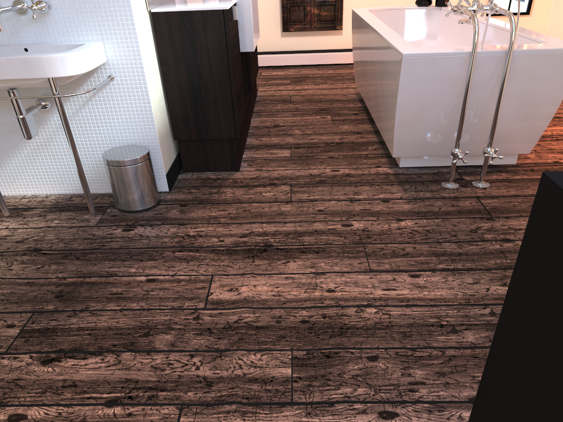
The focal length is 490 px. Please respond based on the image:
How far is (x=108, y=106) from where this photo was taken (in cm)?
233

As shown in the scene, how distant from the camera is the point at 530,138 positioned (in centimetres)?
252

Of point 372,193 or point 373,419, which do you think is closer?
point 373,419

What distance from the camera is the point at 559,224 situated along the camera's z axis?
655mm

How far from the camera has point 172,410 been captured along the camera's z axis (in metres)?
1.34

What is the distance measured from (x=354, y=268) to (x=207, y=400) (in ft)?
2.59

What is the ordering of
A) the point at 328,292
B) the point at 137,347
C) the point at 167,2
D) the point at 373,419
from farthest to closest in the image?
1. the point at 167,2
2. the point at 328,292
3. the point at 137,347
4. the point at 373,419

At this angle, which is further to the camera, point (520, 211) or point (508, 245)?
point (520, 211)

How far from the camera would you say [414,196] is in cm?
241

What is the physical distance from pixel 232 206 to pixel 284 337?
3.19 feet

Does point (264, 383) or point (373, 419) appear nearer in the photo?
point (373, 419)

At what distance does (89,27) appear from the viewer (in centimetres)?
214

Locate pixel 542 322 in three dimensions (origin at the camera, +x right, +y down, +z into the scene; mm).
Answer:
(381, 135, 710)

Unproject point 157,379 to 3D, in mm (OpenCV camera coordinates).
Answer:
(-366, 440, 1437)

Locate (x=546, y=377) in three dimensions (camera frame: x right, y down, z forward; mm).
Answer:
(385, 213, 706)

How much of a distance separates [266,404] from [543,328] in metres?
0.84

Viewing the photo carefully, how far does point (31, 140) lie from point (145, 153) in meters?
0.63

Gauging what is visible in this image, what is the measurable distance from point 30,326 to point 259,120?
2.40m

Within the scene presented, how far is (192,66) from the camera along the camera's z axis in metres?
2.46

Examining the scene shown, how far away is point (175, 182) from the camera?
2679 mm

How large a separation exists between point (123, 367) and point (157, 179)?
4.15ft

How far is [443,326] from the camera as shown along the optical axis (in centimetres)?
159

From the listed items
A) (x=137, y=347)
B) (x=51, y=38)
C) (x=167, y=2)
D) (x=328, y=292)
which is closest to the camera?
(x=137, y=347)
